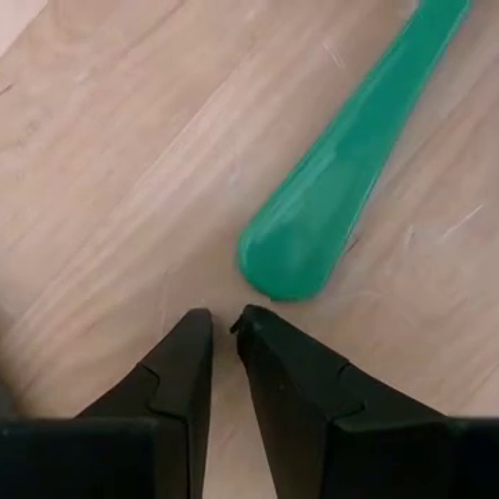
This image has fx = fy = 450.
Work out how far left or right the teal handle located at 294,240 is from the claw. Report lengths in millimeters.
Right by 16 mm
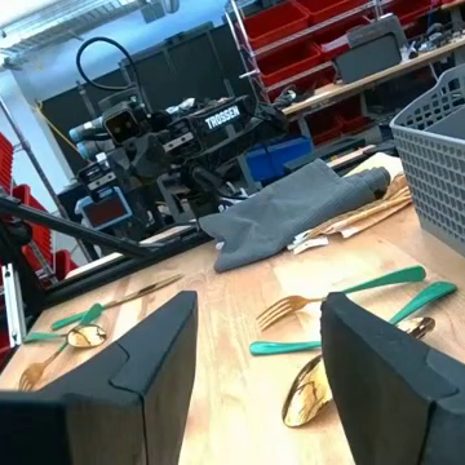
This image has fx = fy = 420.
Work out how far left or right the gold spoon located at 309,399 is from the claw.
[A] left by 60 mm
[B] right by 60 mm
B
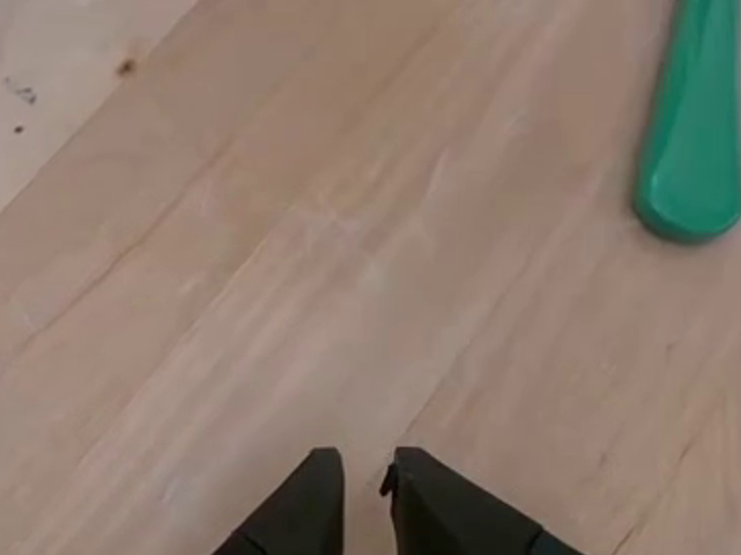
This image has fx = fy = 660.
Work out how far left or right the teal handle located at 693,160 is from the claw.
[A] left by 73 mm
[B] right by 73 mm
B
